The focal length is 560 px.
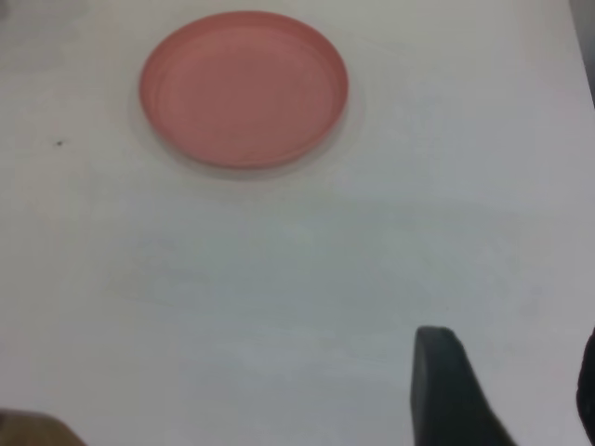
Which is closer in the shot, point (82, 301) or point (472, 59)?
point (82, 301)

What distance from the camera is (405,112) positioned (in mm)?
567

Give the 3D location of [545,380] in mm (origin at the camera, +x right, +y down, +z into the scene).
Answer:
(190, 115, 429)

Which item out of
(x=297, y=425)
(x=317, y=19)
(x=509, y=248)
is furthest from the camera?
(x=317, y=19)

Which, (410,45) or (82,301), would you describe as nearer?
(82,301)

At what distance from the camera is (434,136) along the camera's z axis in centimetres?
55.2

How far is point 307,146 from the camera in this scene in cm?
53.4

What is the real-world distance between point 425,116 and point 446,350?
1.585 ft

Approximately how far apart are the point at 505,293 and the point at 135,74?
41.7cm

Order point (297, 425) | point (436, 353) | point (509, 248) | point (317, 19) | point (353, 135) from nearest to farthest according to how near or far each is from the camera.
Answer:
point (436, 353) → point (297, 425) → point (509, 248) → point (353, 135) → point (317, 19)

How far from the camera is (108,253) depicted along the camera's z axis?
48.1 centimetres

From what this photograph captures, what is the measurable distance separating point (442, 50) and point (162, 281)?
1.269ft

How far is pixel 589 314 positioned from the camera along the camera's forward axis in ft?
1.500

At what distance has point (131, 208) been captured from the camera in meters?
0.504

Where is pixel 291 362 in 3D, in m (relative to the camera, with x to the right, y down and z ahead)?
(-0.001, 0.103, 0.433)

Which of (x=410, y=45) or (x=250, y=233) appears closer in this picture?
(x=250, y=233)

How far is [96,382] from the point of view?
0.424 metres

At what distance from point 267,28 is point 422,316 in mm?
358

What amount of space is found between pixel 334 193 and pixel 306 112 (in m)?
0.098

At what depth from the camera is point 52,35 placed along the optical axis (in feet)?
2.029

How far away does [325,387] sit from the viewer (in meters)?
0.423

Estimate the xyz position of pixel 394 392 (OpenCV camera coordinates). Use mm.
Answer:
(76, 123, 422)

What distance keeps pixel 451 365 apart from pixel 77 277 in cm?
41.7
